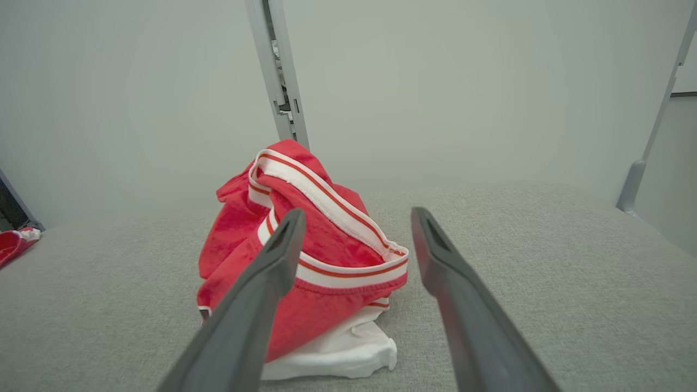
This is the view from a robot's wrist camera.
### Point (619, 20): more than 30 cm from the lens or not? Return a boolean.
true

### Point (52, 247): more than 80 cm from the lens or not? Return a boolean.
false

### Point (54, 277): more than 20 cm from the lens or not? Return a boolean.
true

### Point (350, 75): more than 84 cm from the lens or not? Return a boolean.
false

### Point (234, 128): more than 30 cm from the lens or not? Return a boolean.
true

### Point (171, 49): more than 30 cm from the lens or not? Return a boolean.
true

